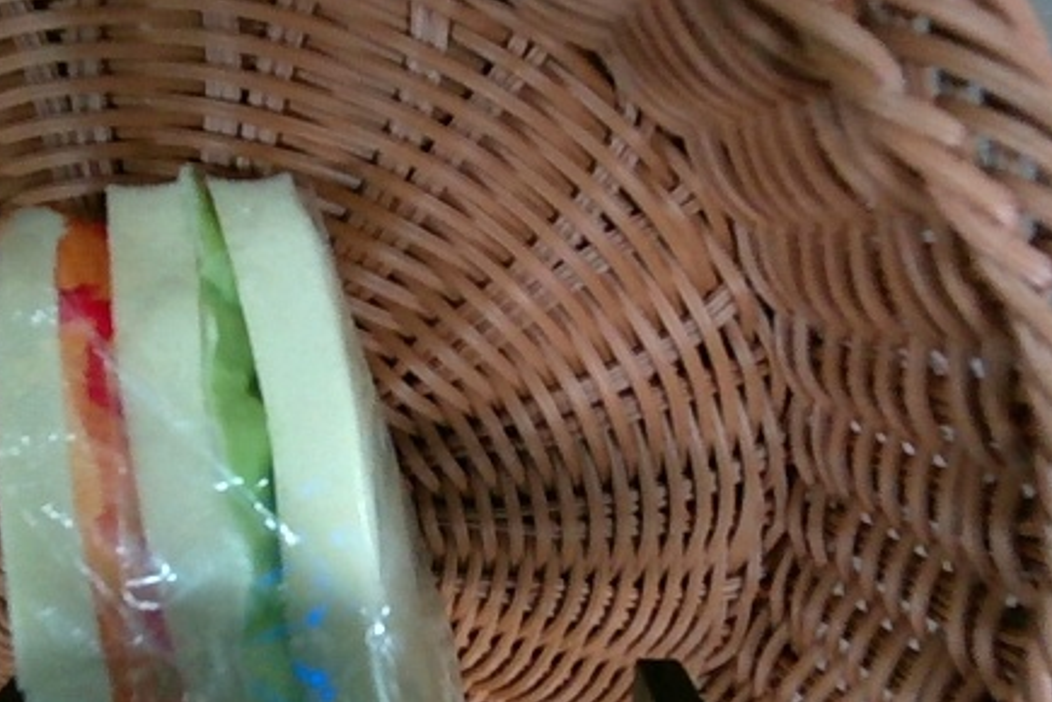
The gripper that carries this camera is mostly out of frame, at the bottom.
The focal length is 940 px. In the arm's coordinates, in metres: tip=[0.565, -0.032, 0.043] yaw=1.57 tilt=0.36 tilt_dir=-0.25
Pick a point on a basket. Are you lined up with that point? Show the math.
Basket: pixel (714, 177)
Where the gripper would land: (387, 556)
Offset right in the picture ≈ 0.053 m
Offset up in the picture ≈ 0.081 m
Picture right, in the arm's axes = (cos(yaw), sin(yaw)) = (cos(1.57), sin(1.57)) = (0.001, 1.000)
Picture up, in the arm's axes = (-sin(yaw), cos(yaw)) = (-1.000, 0.001)
Move = offset right × picture right + offset up × picture up = 0.053 × (0.001, 1.000) + 0.081 × (-1.000, 0.001) = (-0.081, 0.053) m
Target = tip + move = (0.565, -0.032) + (-0.081, 0.053) = (0.484, 0.021) m
Distance to move = √((-0.081)² + 0.053²) = 0.097 m
Lined up (within 0.02 m)? 0.097 ≥ 0.02, so no
